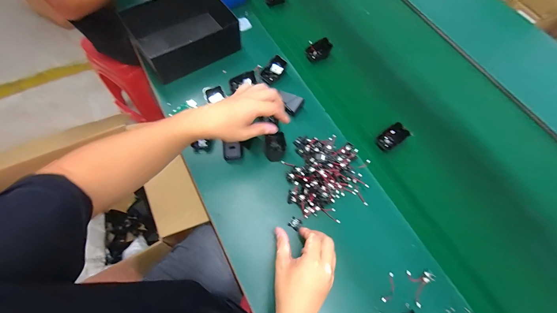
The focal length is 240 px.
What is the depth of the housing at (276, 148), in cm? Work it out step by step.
Edges: (277, 131), (277, 161)
True size ≈ 7.0 cm
Size in the image = 161 - 131 = 30 px
Distance = focal length × true size / size in the image = 240 × 7.0 / 30 = 56.0 cm
